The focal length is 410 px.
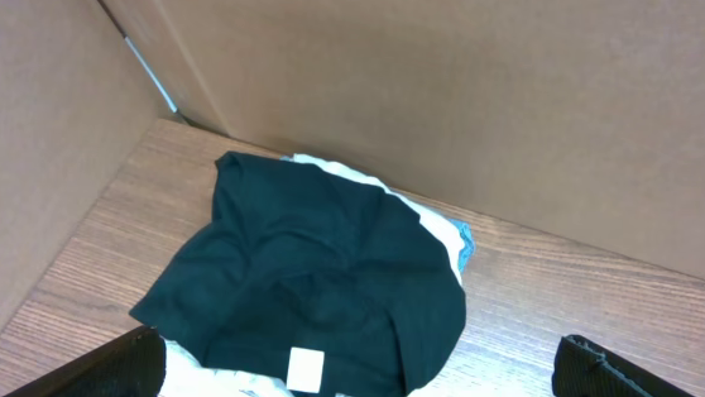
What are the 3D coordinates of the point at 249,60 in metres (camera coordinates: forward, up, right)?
(0.408, 0.136, -0.101)

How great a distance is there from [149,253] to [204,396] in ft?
0.689

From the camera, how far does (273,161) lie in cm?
40.9

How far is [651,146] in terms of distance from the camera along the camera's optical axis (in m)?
0.330

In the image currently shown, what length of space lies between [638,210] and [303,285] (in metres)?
0.347

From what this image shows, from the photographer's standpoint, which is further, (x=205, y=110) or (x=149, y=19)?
(x=205, y=110)

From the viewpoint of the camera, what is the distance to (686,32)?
9.55 inches

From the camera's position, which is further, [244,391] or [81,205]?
[81,205]

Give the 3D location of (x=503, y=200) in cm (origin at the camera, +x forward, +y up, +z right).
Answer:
(48.3, -0.2, 17.9)

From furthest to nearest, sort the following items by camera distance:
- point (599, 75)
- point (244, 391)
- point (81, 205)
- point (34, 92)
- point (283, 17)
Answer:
point (81, 205), point (34, 92), point (244, 391), point (283, 17), point (599, 75)

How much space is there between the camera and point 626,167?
14.25 inches

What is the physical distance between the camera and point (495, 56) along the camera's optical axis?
11.94 inches

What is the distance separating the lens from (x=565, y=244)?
1.686 ft

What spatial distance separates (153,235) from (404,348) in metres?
0.347

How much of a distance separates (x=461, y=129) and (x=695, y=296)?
0.375 metres

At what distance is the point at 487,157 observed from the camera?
1.367ft

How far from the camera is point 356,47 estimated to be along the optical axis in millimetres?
342

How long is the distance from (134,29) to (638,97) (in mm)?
489

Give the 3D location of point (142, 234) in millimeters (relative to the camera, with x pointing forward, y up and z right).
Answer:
(516, -45, -263)

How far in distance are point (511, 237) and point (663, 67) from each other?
0.286 m

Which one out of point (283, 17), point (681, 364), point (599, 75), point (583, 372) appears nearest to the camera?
point (583, 372)

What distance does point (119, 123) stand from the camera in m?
0.535
